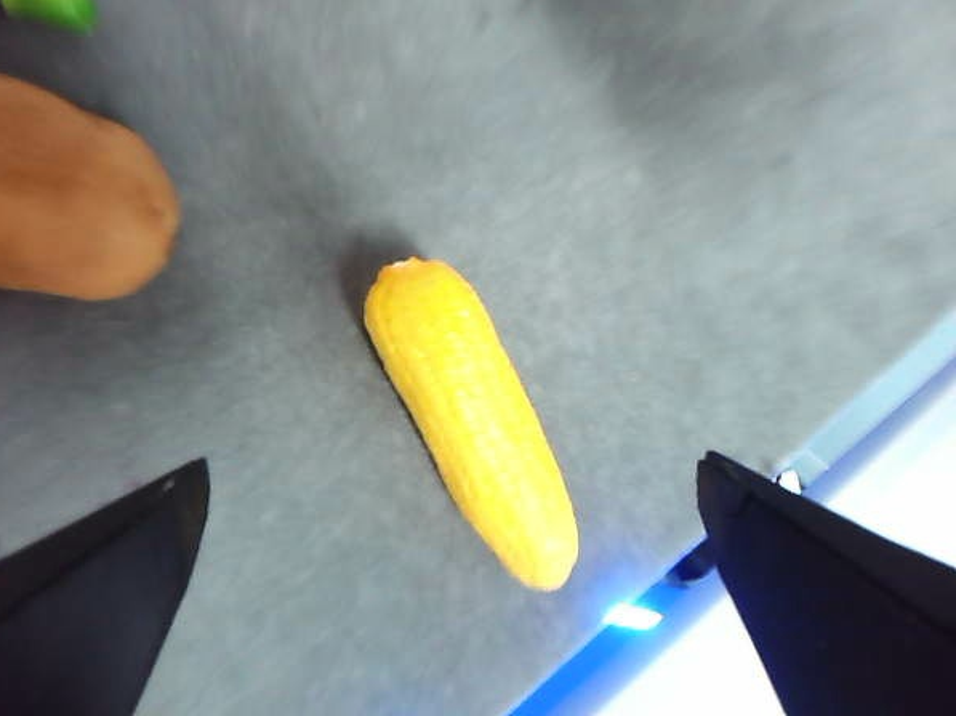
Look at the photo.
### Does dragging the potato leftward take it away from the middle of the image?
yes

### Splitting the image down the middle, would the right piece hold more or less of the potato than the left piece?
less

### If you spun the picture half a turn, which of the potato or the corn cob would sit higher in the frame?
the corn cob

